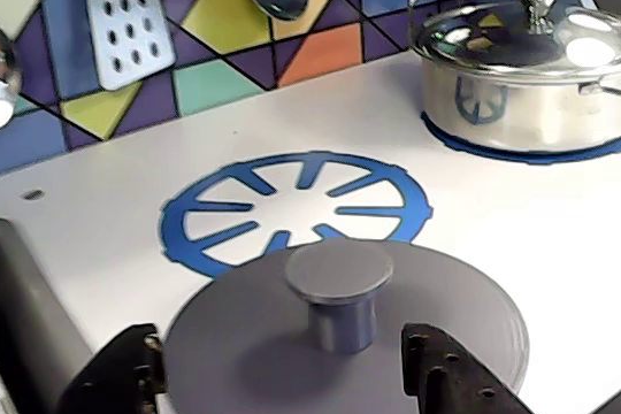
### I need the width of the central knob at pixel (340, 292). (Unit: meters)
0.023 m

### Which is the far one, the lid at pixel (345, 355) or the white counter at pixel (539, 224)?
the white counter

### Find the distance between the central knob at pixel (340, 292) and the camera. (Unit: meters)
0.179 m

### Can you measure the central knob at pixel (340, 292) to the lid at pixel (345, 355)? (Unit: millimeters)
20 mm

